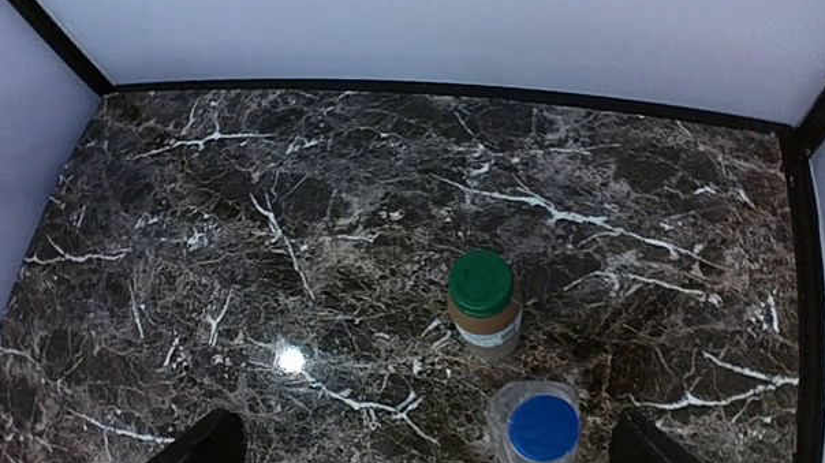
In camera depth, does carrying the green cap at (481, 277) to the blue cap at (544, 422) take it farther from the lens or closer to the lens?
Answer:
closer
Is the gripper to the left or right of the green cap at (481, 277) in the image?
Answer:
left
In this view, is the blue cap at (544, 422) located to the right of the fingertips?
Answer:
Yes
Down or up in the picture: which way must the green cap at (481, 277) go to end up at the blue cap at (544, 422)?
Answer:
down
